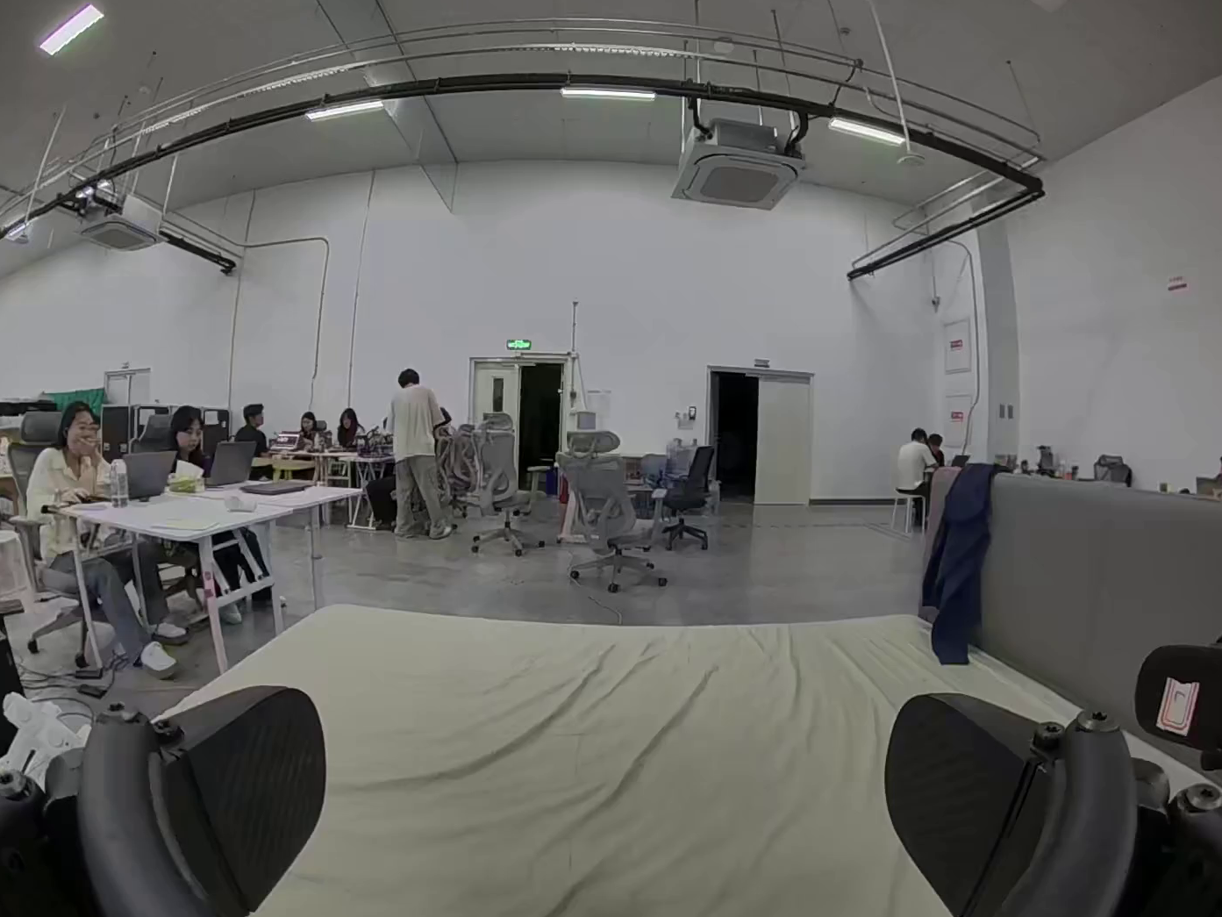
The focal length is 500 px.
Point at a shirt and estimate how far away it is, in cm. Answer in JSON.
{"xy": [418, 414], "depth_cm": 461.9}
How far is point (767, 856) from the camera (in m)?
0.530
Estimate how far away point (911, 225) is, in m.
7.274
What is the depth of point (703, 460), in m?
4.634
